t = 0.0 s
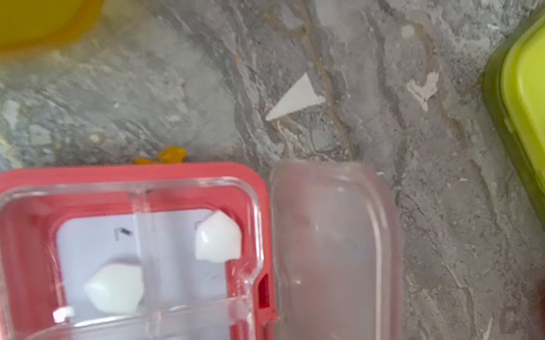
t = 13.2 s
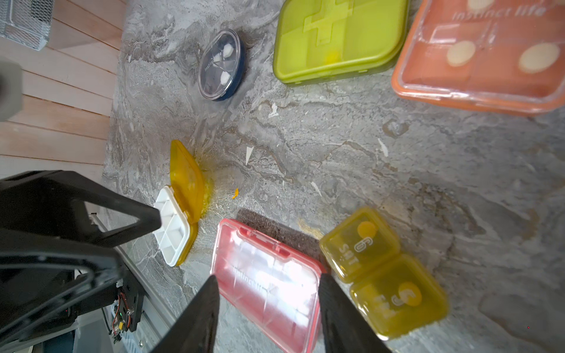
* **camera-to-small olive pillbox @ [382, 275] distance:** 10.9cm
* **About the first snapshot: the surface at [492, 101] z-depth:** 14.6cm
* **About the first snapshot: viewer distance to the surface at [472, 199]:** 15.3cm
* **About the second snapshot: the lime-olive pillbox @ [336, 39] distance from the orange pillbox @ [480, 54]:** 7.9cm
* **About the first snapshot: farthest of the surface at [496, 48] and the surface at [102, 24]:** the surface at [496, 48]
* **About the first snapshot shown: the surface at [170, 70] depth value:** 12.4cm
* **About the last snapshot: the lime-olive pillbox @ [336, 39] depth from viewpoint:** 14.0cm
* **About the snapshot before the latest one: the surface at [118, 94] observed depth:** 12.2cm
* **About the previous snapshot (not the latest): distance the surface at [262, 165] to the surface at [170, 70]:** 3.5cm
